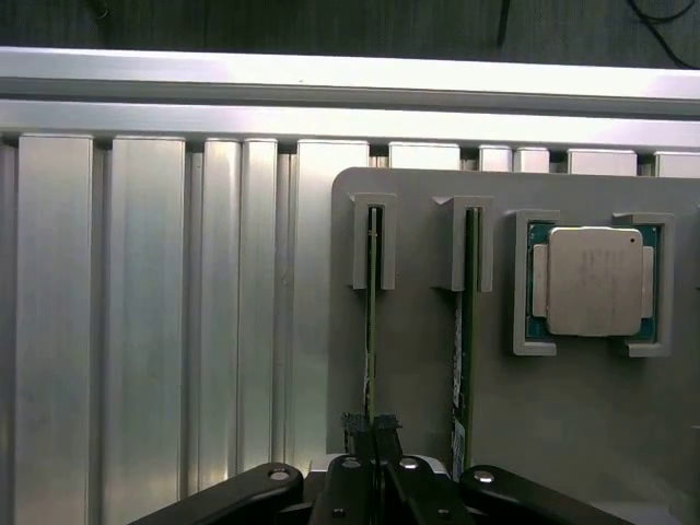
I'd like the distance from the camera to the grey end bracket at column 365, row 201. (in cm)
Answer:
Approximately 15.9 cm
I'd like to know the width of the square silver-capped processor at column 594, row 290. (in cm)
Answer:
Approximately 3.8 cm
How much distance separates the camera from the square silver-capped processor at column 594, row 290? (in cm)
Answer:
Approximately 16.8 cm
